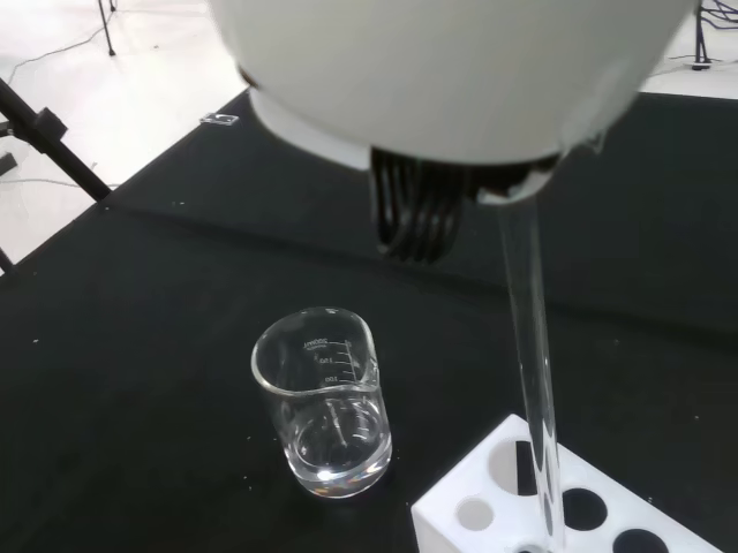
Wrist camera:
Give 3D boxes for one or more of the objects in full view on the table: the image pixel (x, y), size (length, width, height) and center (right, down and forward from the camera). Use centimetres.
glass beaker: [316, 369], [6.7, 6.6, 9.8], [-2.4, 7.6, 41.7] cm

